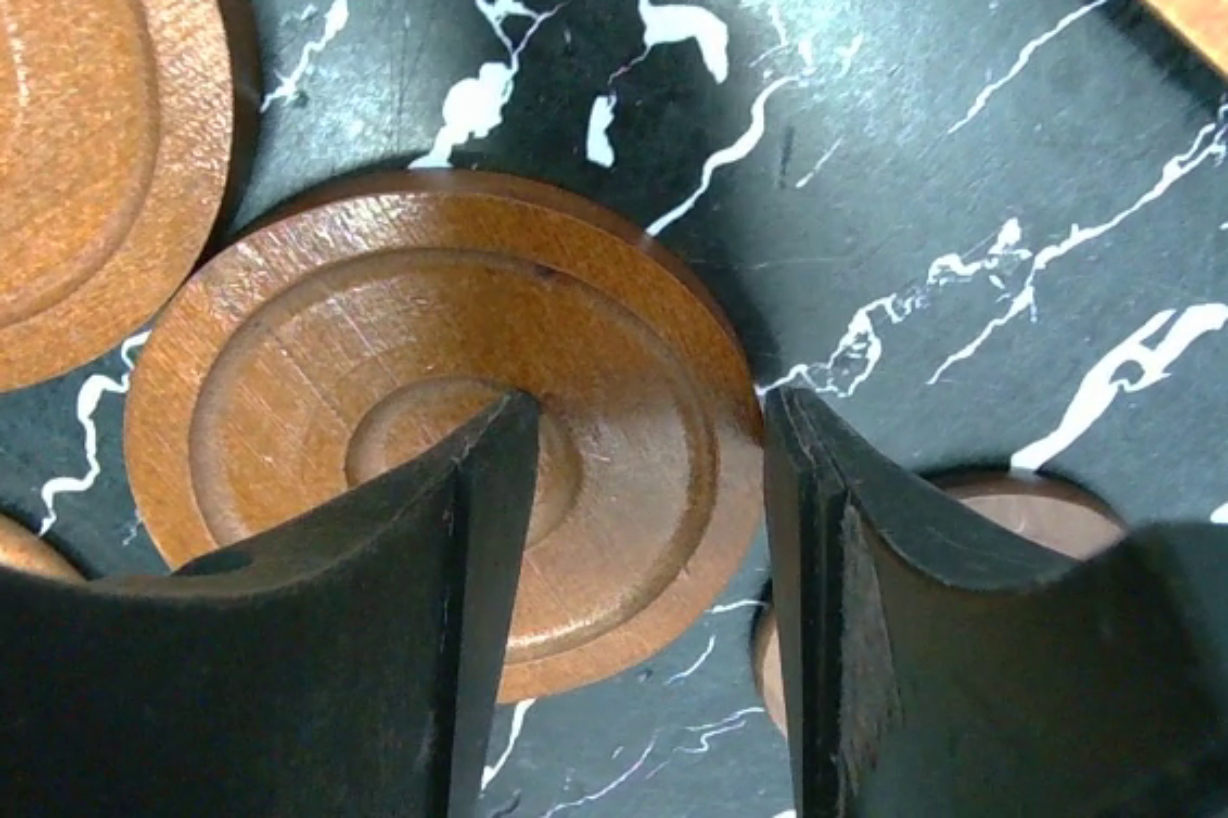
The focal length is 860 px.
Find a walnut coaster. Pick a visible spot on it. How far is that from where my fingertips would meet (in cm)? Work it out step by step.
Where the fingertips would meet: pixel (649, 401), depth ≈ 14.9 cm
Walnut coaster: pixel (335, 341), depth ≈ 13.7 cm
Ahead = object depth - fingertip depth = 13.7 - 14.9 = -1.2 cm
Right of the fingertips ≈ -5.0 cm
Down from the fingertips ≈ -1.1 cm
Distance = √(ahead² + right² + down²) = √((-1.2)² + (-5.0)² + (-1.1)²) = 5.3 cm
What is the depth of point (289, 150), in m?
0.132
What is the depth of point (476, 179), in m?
0.133
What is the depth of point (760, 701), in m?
0.197
